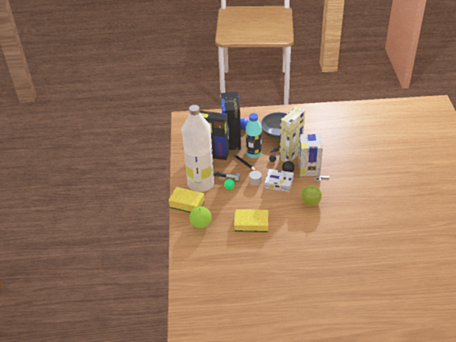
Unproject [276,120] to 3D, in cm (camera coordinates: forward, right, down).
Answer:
(230.5, 17.5, -18.2)

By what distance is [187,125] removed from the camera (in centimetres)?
191.5

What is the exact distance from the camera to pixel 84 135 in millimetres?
3718

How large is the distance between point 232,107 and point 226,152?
160 mm

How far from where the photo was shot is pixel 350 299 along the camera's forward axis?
174.9 cm

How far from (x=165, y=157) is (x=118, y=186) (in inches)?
12.83

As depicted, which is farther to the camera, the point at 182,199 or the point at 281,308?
the point at 182,199

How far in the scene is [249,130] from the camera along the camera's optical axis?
210.9 centimetres

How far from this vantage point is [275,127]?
229.4cm

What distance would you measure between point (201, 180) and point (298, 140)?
36.3 centimetres

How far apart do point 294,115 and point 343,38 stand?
8.203 ft

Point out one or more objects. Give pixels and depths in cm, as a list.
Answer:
- sponge [251,220]: 193.3 cm
- bottle [197,151]: 195.3 cm

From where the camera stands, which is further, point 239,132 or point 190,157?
point 239,132

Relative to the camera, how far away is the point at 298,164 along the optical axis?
2.144 m

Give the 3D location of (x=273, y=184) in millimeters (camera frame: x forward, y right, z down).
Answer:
(2052, 149, 43)

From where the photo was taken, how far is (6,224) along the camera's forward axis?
321.7 cm

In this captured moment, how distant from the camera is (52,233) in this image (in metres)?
3.164

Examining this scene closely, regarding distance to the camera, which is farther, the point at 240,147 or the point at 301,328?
the point at 240,147
